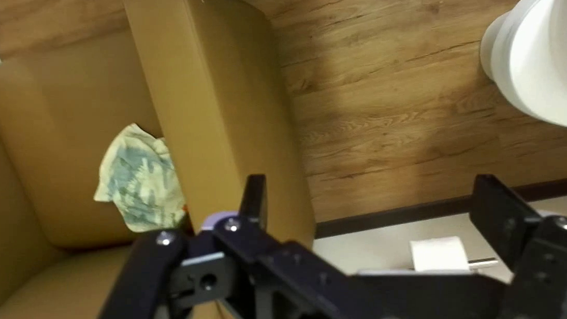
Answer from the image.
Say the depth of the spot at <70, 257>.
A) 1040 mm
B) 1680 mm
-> A)
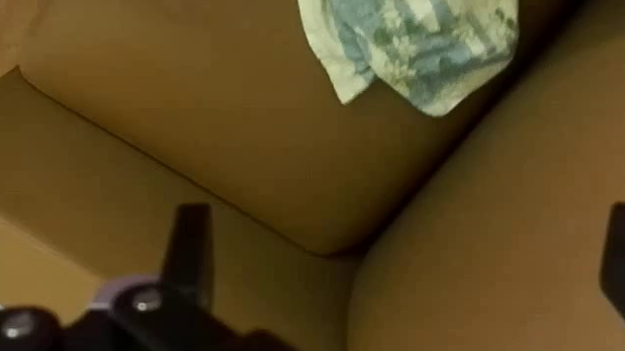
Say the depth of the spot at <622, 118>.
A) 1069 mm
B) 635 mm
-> B)
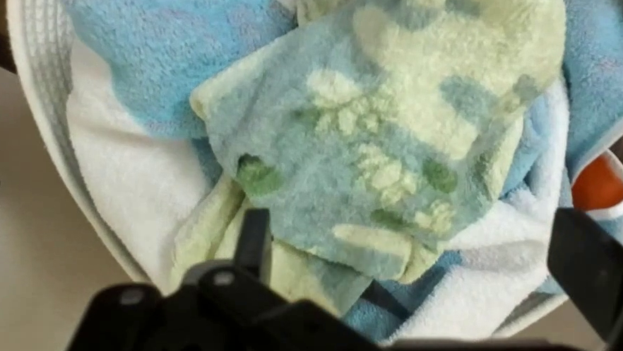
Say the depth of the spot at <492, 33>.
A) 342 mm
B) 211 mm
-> B)
